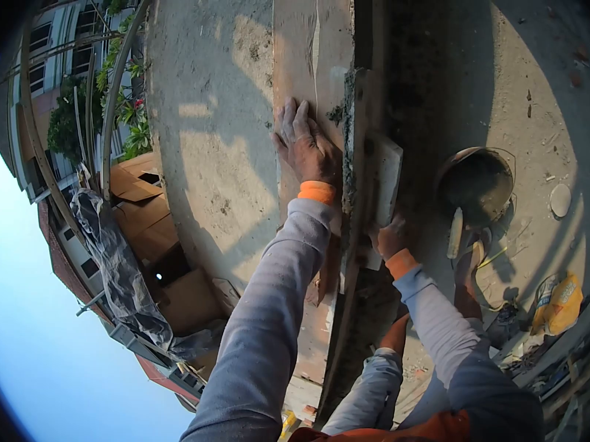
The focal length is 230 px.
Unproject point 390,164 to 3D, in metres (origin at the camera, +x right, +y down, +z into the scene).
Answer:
(0.152, -0.092, 0.334)

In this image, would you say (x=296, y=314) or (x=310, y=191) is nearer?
(x=296, y=314)

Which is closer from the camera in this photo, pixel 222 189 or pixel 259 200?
pixel 259 200

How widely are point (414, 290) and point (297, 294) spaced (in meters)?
0.229

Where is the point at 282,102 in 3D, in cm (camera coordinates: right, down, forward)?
(-2.3, -19.9, 34.6)

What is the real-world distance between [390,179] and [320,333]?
0.502 m

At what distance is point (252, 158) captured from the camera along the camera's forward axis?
0.554 metres

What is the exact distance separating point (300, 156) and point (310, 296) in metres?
0.305

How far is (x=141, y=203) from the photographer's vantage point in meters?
1.478

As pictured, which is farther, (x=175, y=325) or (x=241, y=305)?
(x=175, y=325)

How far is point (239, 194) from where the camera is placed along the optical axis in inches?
25.08

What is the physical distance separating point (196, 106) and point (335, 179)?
49.8 cm

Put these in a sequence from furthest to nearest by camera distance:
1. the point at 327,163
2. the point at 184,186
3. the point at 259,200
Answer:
the point at 184,186 > the point at 259,200 > the point at 327,163

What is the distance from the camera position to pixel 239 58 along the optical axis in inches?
16.71

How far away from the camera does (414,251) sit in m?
0.763

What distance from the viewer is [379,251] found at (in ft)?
1.332

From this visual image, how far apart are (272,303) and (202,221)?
25.65 inches

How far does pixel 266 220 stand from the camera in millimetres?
633

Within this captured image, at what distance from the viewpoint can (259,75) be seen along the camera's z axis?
1.404 ft

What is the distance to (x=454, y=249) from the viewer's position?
1.606 feet

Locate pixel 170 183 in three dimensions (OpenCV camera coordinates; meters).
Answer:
(-0.515, -0.155, 0.828)

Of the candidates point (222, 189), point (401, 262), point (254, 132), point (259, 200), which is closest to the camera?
point (401, 262)

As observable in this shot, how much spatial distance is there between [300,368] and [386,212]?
0.903 m
